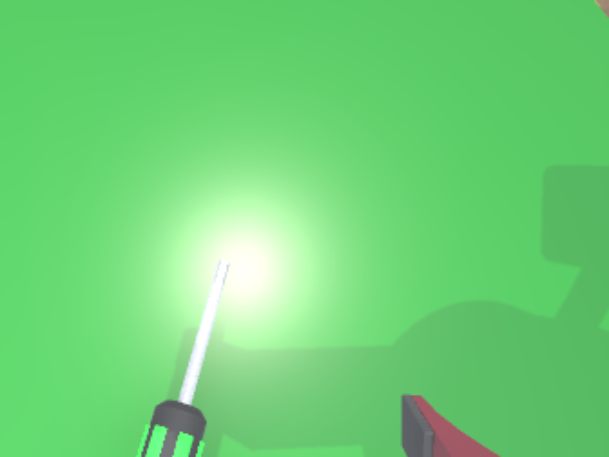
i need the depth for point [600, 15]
~0.397 m
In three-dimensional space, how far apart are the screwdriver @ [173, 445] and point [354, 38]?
~0.226 m
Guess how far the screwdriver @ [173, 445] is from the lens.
~0.228 m
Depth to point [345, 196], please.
~0.307 m
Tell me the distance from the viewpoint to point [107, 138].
~0.289 m
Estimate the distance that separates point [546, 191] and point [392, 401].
~0.135 m
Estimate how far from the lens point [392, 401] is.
~0.275 m
